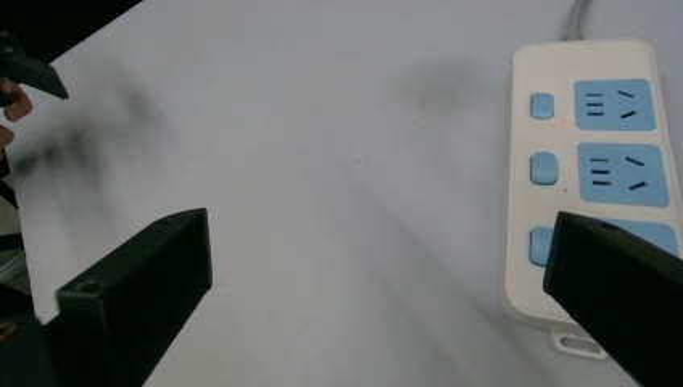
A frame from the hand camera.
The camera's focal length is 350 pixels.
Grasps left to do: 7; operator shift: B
I want to know how far point (279, 174) is from the camera.
~25.9 cm

Relative to the power strip near (591, 194), how far back does point (350, 144) sit?
~9.0 cm

Depth of point (600, 139) from the viewer?
~17.4 cm

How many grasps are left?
7 grasps

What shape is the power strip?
It is a long rectangle with rounded corners.

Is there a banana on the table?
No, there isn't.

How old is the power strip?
Can't tell from the photo.

What is the distance between point (145, 184) and the power strip near (591, 194), measured point to point?
~31.4 cm

